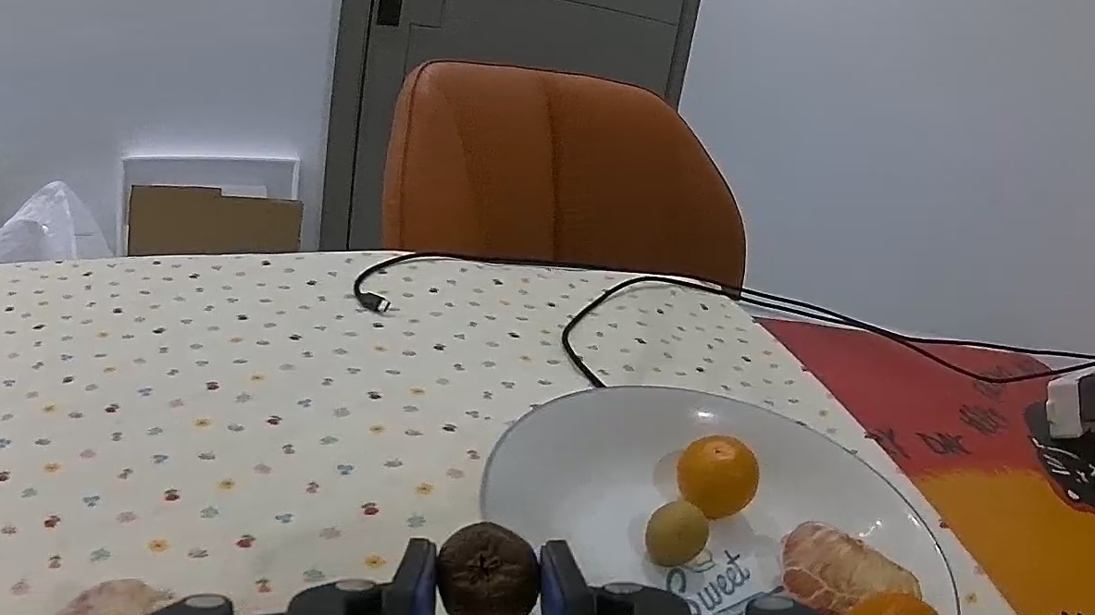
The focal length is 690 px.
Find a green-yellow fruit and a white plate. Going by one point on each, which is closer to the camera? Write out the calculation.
Green-yellow fruit: pixel (676, 534), depth ≈ 26.8 cm
White plate: pixel (583, 471), depth ≈ 30.2 cm
Comparison: 26.8 < 30.2
Closer: green-yellow fruit
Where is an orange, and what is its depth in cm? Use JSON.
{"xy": [717, 471], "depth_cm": 29.4}
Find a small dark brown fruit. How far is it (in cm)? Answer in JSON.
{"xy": [486, 567], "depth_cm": 13.2}
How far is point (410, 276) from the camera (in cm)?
50.5
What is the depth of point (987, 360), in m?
0.585
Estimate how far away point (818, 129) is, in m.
1.143
